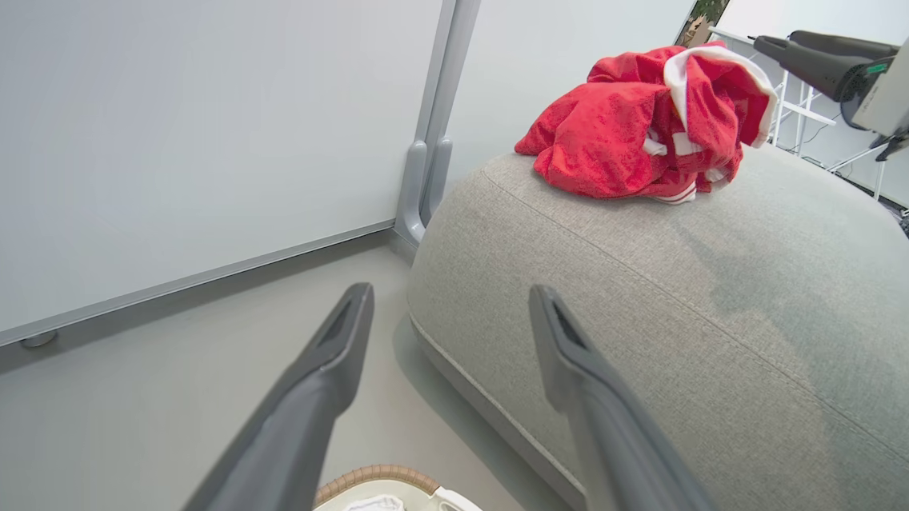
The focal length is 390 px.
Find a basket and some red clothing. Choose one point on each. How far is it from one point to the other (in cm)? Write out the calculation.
Basket: at (430, 501), depth ≈ 32.3 cm
Red clothing: at (643, 133), depth ≈ 34.9 cm
Difference in the image plane ≈ 37.4 cm
Depth difference = 34.9 − 32.3 = 2.6 cm
Straight-line distance = √(difference in the image plane² + depth difference²) = √(37.4² + 2.6²) = 37.5 cm
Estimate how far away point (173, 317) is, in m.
0.553
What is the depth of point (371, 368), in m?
0.577
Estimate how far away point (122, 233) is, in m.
0.436
